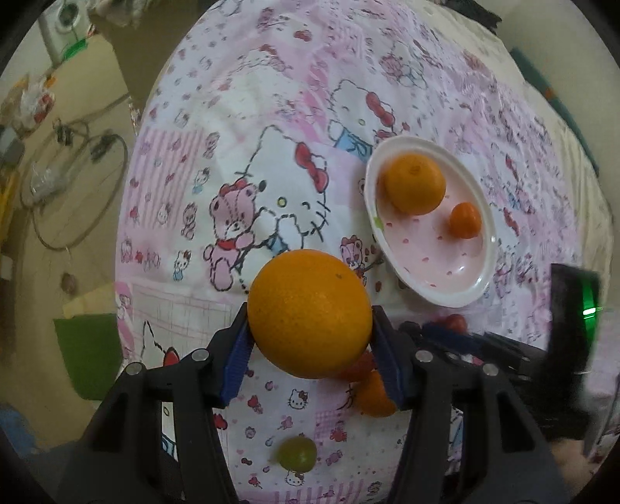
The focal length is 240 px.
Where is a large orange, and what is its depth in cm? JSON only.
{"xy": [309, 307], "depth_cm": 8.7}
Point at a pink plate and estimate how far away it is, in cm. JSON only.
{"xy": [450, 271], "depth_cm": 23.6}
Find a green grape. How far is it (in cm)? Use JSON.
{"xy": [295, 454], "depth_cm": 12.6}
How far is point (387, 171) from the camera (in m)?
0.222
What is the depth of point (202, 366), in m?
0.066
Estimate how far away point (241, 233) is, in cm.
16.7
